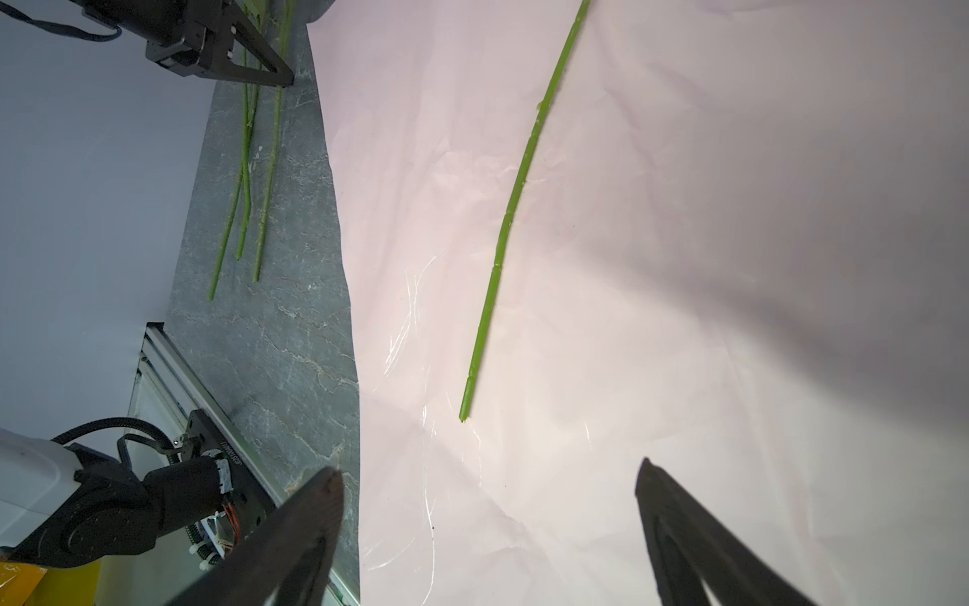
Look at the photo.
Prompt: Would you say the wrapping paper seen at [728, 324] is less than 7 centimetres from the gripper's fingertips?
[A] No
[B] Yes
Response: A

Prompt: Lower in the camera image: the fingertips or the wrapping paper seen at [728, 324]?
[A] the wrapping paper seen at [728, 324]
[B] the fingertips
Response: B

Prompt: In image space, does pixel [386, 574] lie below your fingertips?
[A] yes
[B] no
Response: A

